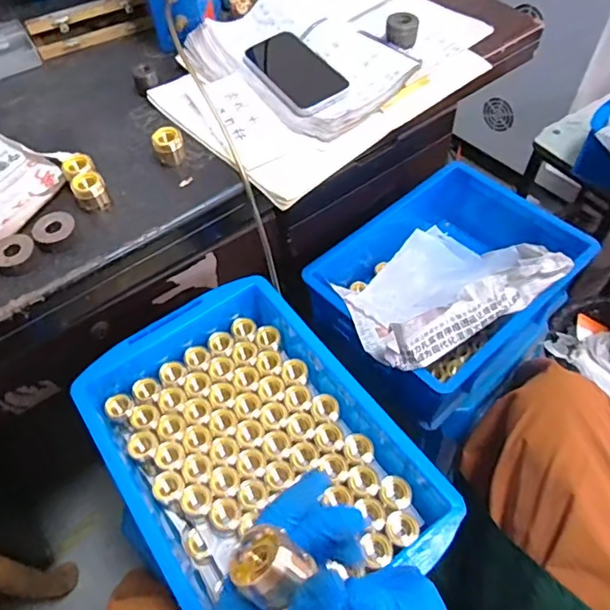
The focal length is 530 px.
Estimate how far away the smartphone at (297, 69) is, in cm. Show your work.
Edge pixels: (267, 38), (332, 101)
Real size parallel to the image plane ≈ 11.0 cm
Apparent size = √((332 − 267)² + (101 − 38)²) = 91 px
Depth = focal length × real size ÷ apparent size = 530 × 11.0 ÷ 91 = 64.1 cm
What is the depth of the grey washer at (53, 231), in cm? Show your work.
Edge pixels: (30, 230), (75, 230)
Real size parallel to the image plane ≈ 4.4 cm
Apparent size = 75 − 30 = 45 px
Depth = focal length × real size ÷ apparent size = 530 × 4.4 ÷ 45 = 51.8 cm
